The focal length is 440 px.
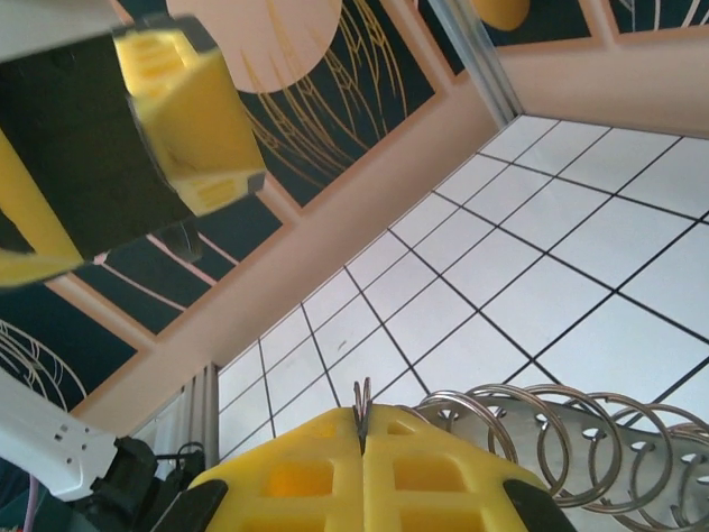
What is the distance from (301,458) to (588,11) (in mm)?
625

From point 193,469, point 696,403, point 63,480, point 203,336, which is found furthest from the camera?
point 203,336

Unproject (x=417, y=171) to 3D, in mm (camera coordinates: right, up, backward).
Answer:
(116, 173, -814)

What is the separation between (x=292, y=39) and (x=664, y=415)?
2.178 feet

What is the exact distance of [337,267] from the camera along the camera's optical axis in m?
0.842

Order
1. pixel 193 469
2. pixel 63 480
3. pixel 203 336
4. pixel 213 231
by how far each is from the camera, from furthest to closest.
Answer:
pixel 203 336 > pixel 213 231 > pixel 193 469 > pixel 63 480

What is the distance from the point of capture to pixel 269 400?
63.9cm

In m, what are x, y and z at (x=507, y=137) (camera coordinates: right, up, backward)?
(0.254, 0.213, -0.735)

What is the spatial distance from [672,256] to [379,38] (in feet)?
1.754

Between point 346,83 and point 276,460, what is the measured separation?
733mm

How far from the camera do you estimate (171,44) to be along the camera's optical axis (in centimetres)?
13.0

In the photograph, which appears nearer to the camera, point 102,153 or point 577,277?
point 102,153

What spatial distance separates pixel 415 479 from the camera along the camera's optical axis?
0.231 ft

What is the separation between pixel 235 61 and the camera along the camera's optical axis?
0.670m

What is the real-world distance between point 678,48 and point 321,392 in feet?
1.821

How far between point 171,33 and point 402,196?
2.309 ft

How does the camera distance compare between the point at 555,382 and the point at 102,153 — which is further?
the point at 555,382

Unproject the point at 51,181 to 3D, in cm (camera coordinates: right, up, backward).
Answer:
(-10.4, 2.9, -15.1)

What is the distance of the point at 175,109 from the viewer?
4.01 inches

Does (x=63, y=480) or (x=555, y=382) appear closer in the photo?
(x=555, y=382)

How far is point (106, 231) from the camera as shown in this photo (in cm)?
16.2

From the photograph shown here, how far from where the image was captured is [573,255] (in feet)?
1.555

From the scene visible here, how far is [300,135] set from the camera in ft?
2.412
